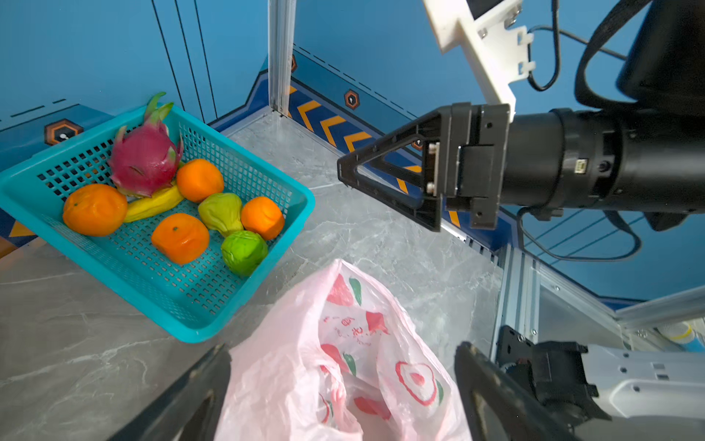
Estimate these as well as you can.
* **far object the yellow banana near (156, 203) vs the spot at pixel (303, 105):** The spot at pixel (303, 105).
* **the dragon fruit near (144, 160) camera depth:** 37.8 centimeters.
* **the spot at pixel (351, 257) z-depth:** 49.9 centimeters.
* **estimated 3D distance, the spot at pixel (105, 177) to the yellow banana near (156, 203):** 8.6 centimeters.
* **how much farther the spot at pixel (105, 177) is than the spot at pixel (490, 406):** 33.4 centimeters.
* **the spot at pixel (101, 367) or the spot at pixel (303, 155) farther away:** The spot at pixel (303, 155).
